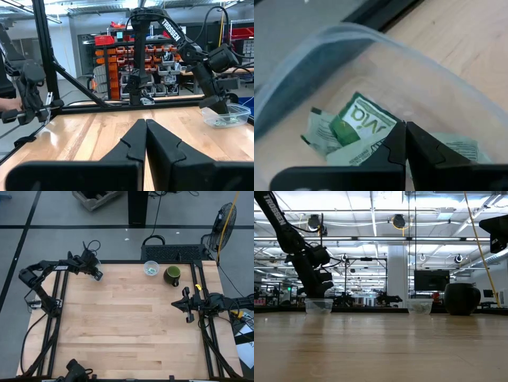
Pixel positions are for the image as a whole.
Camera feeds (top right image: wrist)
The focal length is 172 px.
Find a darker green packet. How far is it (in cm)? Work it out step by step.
Location: (343, 131)
Edge pixels: (347, 144), (378, 106)
Apparent span = √((378 − 347)² + (144 − 106)²) = 49 px
Real span ≈ 3.5 cm
Distance = focal length × real span ÷ apparent span = 172 × 3.5 ÷ 49 = 12.3 cm
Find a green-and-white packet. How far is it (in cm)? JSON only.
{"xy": [386, 123], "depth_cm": 12.4}
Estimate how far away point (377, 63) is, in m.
0.14
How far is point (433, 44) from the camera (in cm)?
14.0
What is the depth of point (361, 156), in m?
0.11
